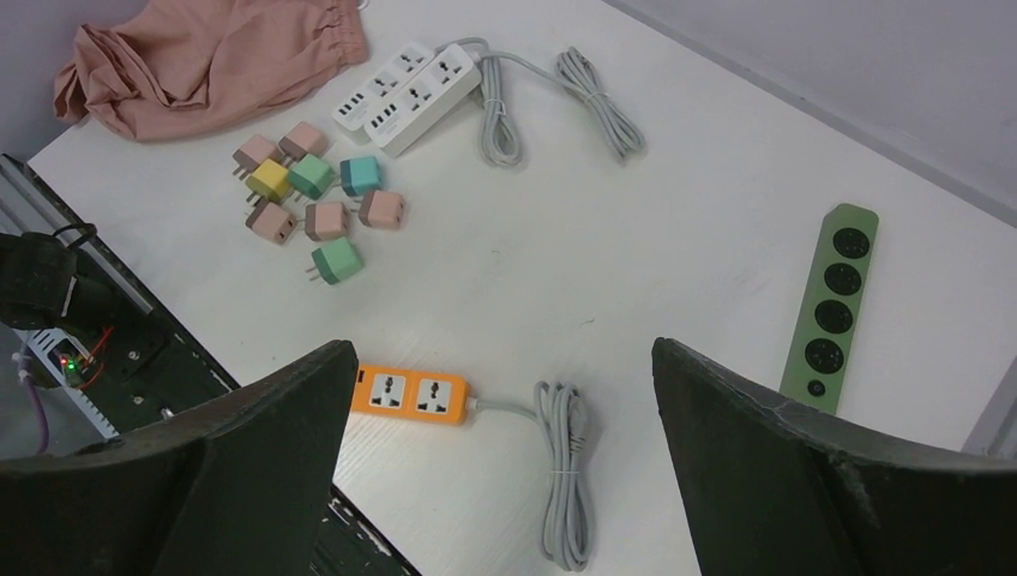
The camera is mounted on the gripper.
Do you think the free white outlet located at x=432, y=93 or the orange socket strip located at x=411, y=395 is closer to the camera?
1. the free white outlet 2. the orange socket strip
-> 2
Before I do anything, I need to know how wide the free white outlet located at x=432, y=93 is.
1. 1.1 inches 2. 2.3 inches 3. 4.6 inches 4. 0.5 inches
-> 2
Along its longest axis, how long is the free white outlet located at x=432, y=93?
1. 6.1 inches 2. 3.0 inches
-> 1
